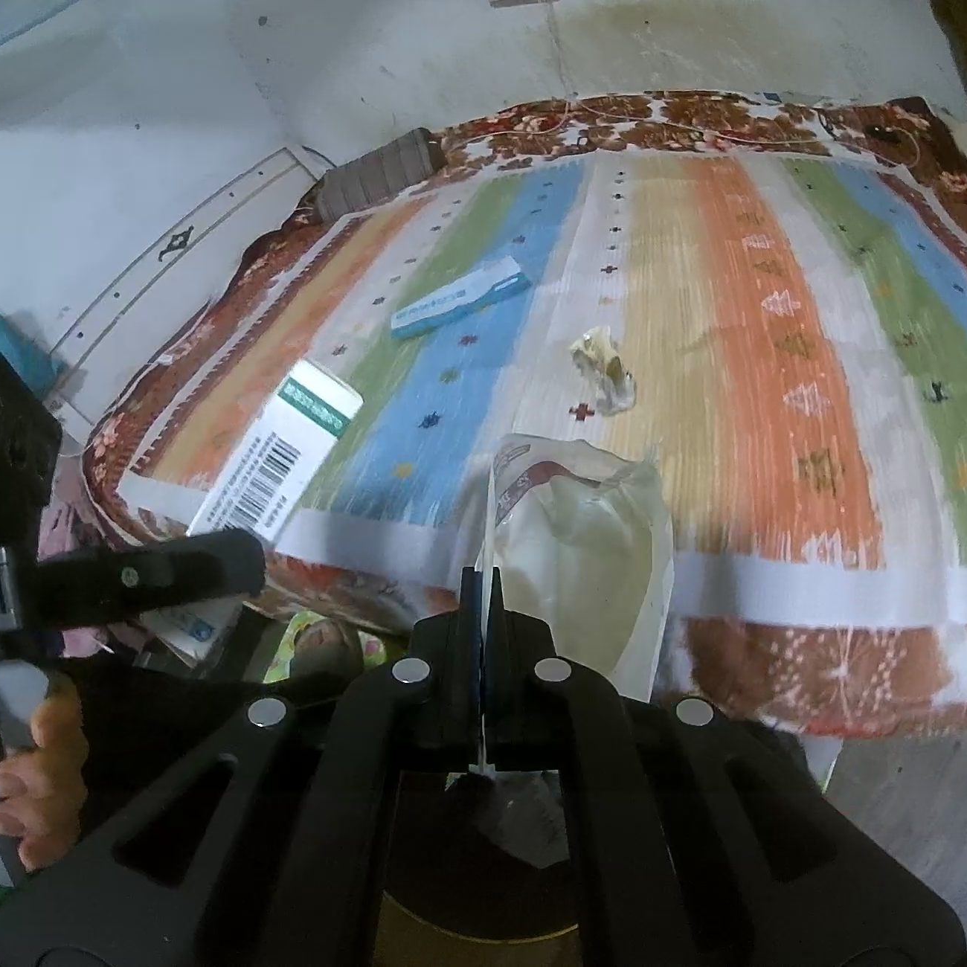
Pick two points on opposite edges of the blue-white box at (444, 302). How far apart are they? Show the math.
Physical span: about 17.7 cm
Edges: (390, 326), (521, 268)
Span in the image = sqrt((521 - 390)^2 + (326 - 268)^2) = 143 px
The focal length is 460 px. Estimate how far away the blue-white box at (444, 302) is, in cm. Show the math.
Depth = focal length * physical span / span in the image = 460 * 17.7 / 143 = 56.9 cm
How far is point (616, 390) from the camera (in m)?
0.352
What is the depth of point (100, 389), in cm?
84.1
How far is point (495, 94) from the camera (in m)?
0.964
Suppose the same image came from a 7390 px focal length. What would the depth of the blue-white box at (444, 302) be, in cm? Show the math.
Depth = focal length * physical span / span in the image = 7390 * 17.7 / 143 = 914.7 cm
